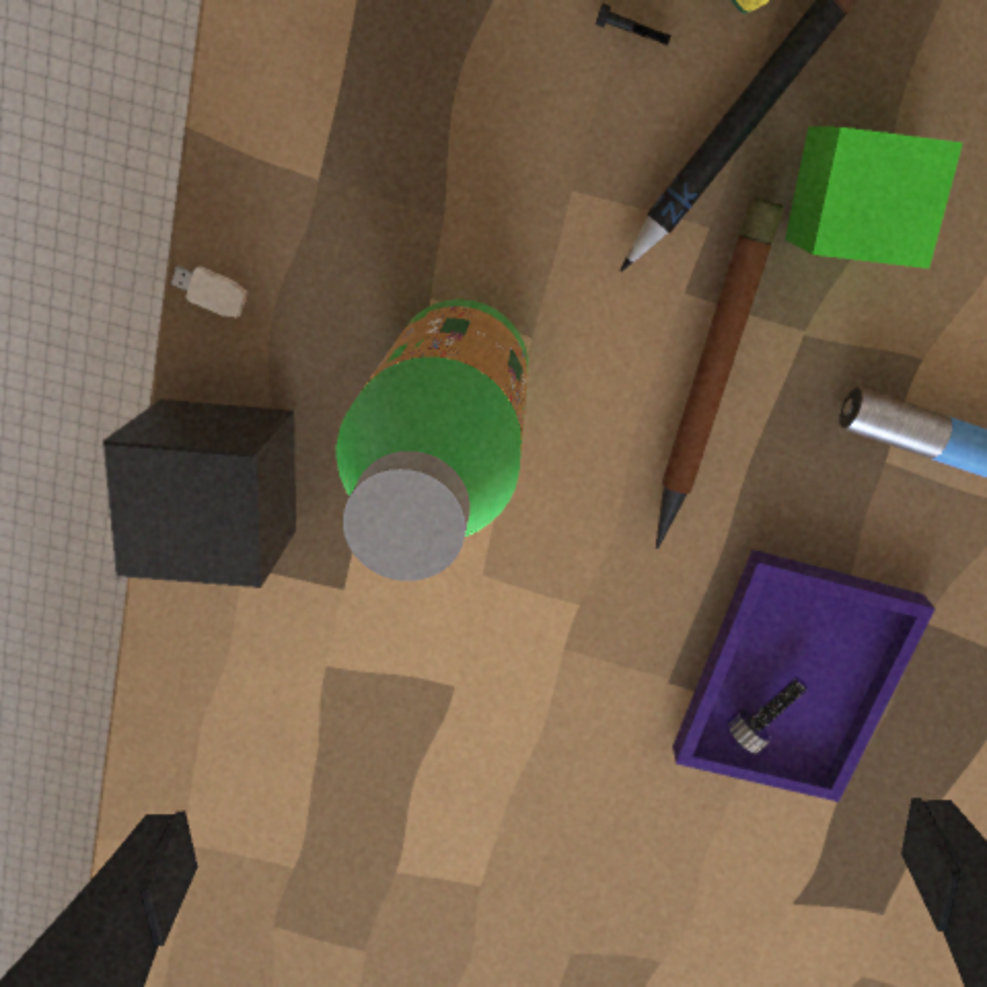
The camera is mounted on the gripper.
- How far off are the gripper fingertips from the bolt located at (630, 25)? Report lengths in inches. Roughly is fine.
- approx. 11 in
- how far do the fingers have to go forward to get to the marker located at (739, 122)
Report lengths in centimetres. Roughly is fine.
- approx. 24 cm
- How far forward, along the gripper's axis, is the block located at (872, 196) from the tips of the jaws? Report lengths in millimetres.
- approx. 213 mm
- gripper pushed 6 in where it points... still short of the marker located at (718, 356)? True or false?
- true
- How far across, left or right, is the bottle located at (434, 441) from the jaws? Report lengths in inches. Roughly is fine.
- left 1 in
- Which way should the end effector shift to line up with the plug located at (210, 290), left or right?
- left
